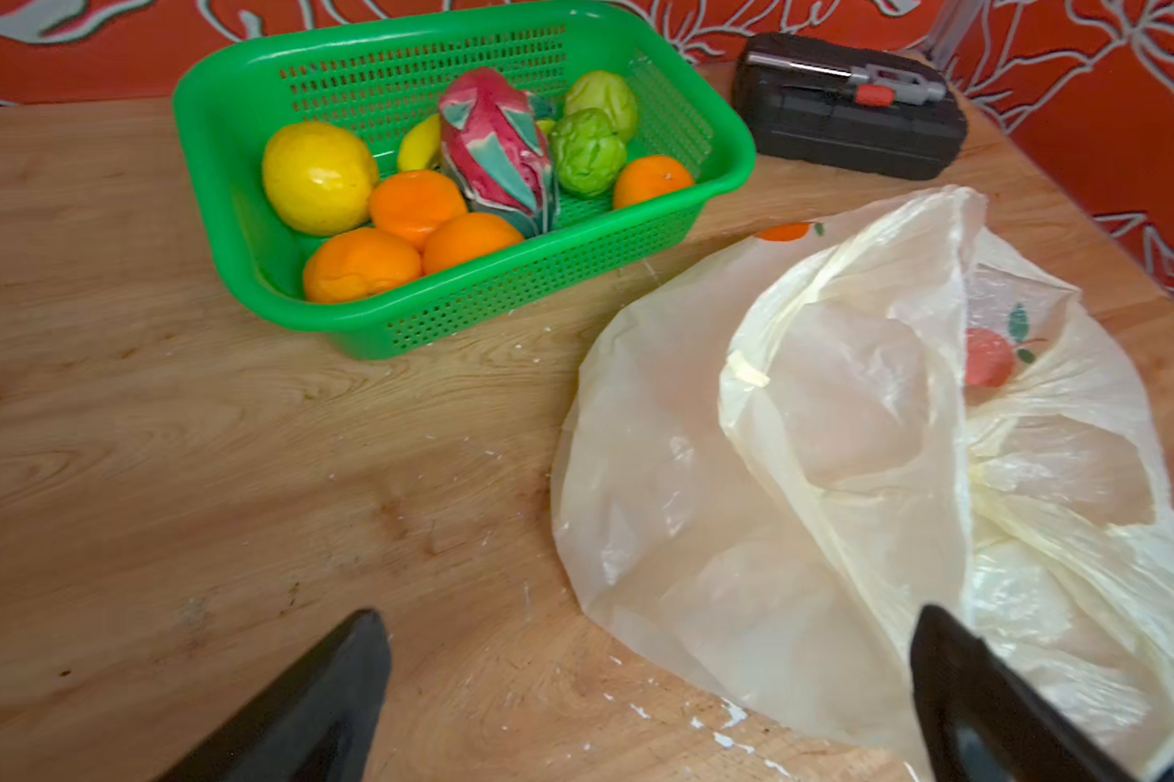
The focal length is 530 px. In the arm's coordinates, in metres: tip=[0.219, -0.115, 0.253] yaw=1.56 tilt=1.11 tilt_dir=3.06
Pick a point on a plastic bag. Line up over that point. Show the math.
Plastic bag: at (859, 467)
Where the gripper would land: (569, 719)
Gap right in the picture ~ 0.115 m
Gap up in the picture ~ 0.081 m
Picture right, in the arm's axes = (cos(yaw), sin(yaw)) = (cos(1.56), sin(1.56)) = (0.011, 1.000)
Picture up, in the arm's axes = (-sin(yaw), cos(yaw)) = (-1.000, 0.011)
Move = gap right * picture right + gap up * picture up = 0.115 * (0.011, 1.000) + 0.081 * (-1.000, 0.011) = (-0.080, 0.116) m
New position = tip + move = (0.219, -0.115) + (-0.080, 0.116) = (0.139, 0.001) m
Distance to move = sqrt((-0.080)**2 + 0.116**2) = 0.141 m
Lined up before moving (within 0.02 m)? 0.141 >= 0.02, so no
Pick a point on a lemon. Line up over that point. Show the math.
Lemon: at (318, 174)
Where the gripper would land: (569, 719)
Gap right in the picture ~ -0.203 m
Gap up in the picture ~ 0.292 m
Picture right, in the arm's axes = (cos(yaw), sin(yaw)) = (cos(1.56), sin(1.56)) = (0.011, 1.000)
Picture up, in the arm's axes = (-sin(yaw), cos(yaw)) = (-1.000, 0.011)
Move = gap right * picture right + gap up * picture up = -0.203 * (0.011, 1.000) + 0.292 * (-1.000, 0.011) = (-0.294, -0.200) m
New position = tip + move = (0.219, -0.115) + (-0.294, -0.200) = (-0.075, -0.315) m
Distance to move = sqrt((-0.294)**2 + (-0.200)**2) = 0.356 m
Lined up before moving (within 0.02 m)? 0.356 >= 0.02, so no
